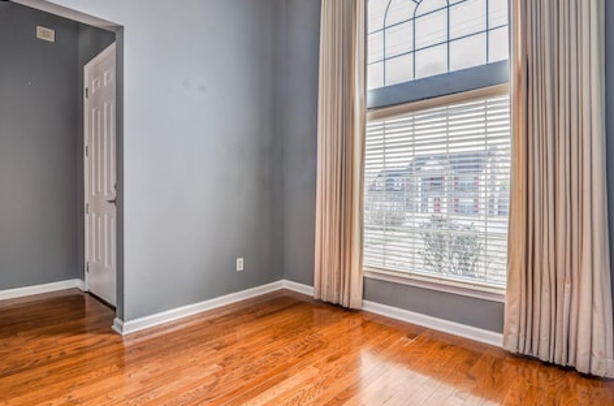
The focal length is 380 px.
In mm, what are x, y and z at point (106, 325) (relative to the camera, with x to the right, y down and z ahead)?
(-1625, 990, 3013)

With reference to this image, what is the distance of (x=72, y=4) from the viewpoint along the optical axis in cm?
252

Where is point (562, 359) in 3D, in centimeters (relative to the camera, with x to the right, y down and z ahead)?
(156, 96, 236)

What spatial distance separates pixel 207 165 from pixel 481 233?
2.35m

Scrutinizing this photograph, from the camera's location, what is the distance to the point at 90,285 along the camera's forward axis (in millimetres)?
3893

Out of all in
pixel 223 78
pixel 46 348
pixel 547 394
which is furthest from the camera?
pixel 223 78

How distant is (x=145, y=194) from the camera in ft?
9.74

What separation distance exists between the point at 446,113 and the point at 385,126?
1.80 feet

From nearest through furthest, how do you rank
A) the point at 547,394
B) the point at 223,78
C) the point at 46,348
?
the point at 547,394 < the point at 46,348 < the point at 223,78

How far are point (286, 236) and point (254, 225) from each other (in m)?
0.43

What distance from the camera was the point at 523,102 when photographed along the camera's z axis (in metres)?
2.46

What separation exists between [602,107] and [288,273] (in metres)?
3.01

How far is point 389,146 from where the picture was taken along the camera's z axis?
330 centimetres

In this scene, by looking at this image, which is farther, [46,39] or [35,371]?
[46,39]

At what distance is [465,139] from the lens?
286 cm

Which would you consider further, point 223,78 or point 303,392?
point 223,78

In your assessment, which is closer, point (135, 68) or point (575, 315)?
point (575, 315)

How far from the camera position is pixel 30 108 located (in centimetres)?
374

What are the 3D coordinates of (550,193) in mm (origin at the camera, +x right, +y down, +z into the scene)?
(1514, -63, 2372)

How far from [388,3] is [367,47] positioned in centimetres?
47

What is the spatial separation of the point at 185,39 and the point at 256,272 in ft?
7.54

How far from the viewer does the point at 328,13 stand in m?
3.51

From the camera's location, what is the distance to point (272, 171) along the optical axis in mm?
3997
